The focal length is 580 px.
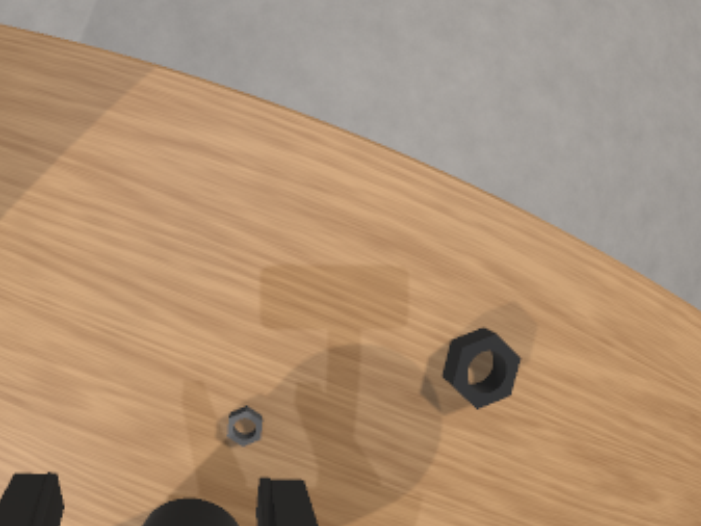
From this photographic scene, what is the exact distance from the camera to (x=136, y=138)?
250 mm

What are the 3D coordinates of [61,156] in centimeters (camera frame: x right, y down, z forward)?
(-13.3, -5.3, 24.4)

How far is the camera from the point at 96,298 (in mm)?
252

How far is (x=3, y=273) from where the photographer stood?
243 mm

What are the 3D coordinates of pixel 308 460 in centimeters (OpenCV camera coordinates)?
(-1.8, 9.7, 27.5)

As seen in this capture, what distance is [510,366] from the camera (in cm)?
27.0

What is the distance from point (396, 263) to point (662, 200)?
3.970 ft

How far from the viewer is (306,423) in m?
0.273

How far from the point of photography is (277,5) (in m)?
1.061

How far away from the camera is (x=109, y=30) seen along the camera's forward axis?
3.305 ft

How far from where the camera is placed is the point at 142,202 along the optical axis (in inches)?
9.93
